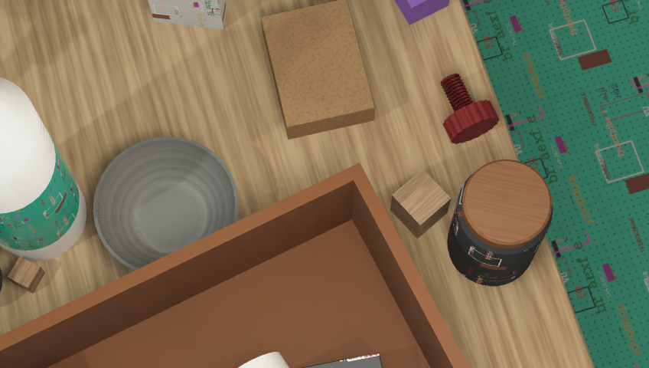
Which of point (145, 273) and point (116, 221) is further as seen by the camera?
point (116, 221)

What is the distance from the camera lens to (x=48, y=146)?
1151mm

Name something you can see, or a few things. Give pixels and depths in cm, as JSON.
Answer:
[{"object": "bolt", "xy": [466, 112], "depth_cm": 130.2}, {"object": "bowl", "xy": [162, 199], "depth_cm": 132.5}]

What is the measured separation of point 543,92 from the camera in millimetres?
2085

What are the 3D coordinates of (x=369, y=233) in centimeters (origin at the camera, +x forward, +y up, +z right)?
(126.0, -4.2, 3.8)

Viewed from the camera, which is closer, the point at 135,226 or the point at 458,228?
the point at 458,228

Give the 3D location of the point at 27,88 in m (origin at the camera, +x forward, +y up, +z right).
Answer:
(1.363, 0.089, -0.276)

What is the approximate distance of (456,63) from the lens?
136.7cm

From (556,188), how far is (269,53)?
811mm

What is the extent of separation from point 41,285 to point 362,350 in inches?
11.47

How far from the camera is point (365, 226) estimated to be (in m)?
1.263

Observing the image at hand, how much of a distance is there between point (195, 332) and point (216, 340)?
0.065ft

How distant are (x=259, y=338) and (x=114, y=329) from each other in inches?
4.99

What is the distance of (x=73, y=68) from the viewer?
1368 mm

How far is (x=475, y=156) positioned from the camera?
1.340 metres

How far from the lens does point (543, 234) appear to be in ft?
3.916

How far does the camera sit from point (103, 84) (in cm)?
136.3

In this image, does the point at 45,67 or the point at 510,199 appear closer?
the point at 510,199
